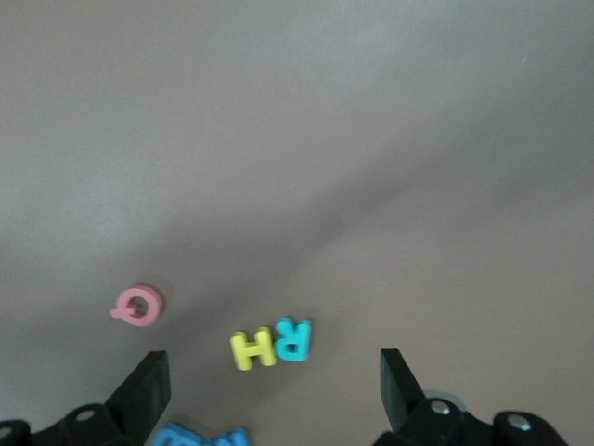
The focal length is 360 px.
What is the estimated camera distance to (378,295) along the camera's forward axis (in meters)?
0.29

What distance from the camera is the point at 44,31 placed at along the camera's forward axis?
242 mm

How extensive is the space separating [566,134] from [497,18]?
0.319 feet

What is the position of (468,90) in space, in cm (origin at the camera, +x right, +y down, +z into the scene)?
(11.9, -9.4, 25.2)

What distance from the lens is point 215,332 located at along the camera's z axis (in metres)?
0.29

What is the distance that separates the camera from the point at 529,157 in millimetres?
262

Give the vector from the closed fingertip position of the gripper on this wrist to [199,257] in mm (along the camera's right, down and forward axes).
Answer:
(-67, -34, 114)

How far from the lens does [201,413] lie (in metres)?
0.31

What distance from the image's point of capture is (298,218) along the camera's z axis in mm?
272

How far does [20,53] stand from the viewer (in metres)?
0.24

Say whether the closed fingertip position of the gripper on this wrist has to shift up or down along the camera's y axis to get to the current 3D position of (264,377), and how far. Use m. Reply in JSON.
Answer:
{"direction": "down", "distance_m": 0.069}

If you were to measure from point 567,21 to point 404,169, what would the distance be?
14.5 centimetres

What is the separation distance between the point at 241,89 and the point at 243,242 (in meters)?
0.11

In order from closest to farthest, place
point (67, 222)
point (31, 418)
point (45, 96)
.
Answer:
point (45, 96), point (67, 222), point (31, 418)

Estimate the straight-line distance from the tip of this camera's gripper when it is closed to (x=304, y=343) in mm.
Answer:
127

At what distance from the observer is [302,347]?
11.26 inches

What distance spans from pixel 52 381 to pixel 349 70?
346 mm

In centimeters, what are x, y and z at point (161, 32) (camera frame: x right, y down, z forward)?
(-9.3, -13.1, 24.3)

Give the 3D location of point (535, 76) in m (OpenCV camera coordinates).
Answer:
(0.166, -0.104, 0.250)

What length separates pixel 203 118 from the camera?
25.5cm

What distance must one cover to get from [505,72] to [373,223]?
5.50 inches

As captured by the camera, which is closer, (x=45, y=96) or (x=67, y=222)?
(x=45, y=96)

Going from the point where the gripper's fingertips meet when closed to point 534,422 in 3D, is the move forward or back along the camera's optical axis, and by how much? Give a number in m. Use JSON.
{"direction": "back", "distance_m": 0.070}

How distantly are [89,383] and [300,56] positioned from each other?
1.026 ft

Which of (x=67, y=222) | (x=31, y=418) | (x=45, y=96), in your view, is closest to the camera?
(x=45, y=96)

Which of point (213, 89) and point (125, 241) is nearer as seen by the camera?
point (213, 89)
